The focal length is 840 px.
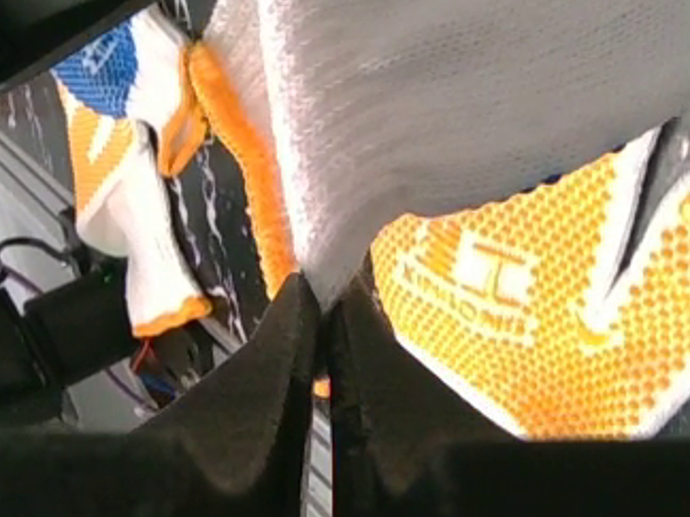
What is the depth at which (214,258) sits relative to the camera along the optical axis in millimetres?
439

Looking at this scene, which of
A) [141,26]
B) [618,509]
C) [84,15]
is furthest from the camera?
[141,26]

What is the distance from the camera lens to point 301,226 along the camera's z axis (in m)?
0.13

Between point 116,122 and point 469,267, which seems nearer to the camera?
point 469,267

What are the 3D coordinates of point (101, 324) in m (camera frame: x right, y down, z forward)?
(-0.153, 0.041, 0.529)

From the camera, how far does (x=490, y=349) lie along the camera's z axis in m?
0.26

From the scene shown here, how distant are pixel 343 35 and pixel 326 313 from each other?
0.155 ft

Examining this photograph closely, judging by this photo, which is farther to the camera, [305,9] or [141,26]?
[141,26]

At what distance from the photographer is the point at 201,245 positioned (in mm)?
447

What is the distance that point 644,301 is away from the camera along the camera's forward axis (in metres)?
0.21

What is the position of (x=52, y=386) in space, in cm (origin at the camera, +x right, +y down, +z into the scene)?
(-17.5, 7.6, 50.8)

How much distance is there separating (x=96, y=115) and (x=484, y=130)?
36.3 centimetres

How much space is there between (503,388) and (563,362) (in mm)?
26

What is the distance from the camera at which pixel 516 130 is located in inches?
5.12

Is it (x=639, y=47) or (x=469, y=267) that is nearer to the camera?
(x=639, y=47)

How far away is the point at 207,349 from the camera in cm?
49.4

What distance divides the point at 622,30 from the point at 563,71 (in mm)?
11

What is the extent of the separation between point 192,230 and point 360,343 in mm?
353

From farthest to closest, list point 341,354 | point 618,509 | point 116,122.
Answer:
point 116,122 > point 341,354 > point 618,509

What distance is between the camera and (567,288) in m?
0.23

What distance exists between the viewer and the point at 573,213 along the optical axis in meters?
0.22

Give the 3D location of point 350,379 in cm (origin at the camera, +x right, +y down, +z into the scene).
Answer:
(0.1, 1.3, 9.5)
